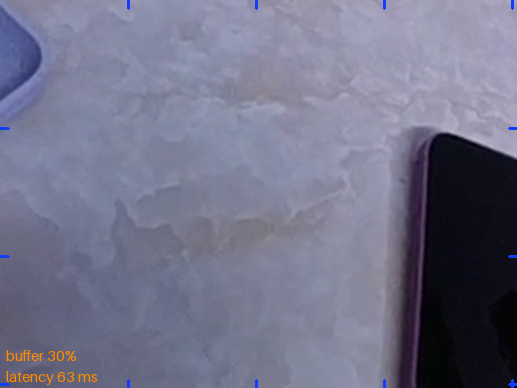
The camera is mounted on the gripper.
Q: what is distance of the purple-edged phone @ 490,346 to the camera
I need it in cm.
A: 22.1
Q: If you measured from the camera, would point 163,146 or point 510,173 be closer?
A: point 163,146
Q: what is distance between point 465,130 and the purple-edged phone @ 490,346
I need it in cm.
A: 9.2
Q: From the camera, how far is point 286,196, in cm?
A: 22.8
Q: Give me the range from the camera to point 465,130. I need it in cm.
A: 27.0
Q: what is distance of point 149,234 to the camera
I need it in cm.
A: 20.7
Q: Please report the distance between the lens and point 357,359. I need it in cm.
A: 21.2
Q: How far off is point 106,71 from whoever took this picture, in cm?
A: 22.6
